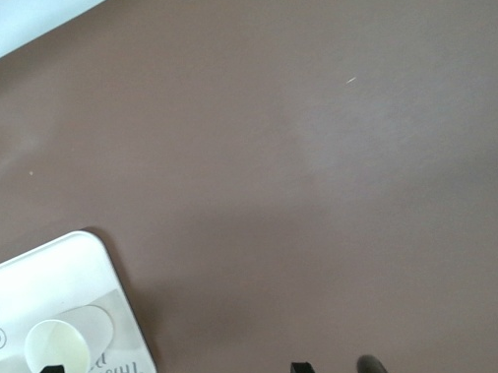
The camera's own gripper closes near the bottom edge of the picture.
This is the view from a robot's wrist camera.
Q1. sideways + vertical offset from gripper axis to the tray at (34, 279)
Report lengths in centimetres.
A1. The gripper should go 20.1 cm to the left and 3.9 cm down.

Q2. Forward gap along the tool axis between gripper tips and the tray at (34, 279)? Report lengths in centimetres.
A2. The tray at (34, 279) is 32.0 cm ahead.

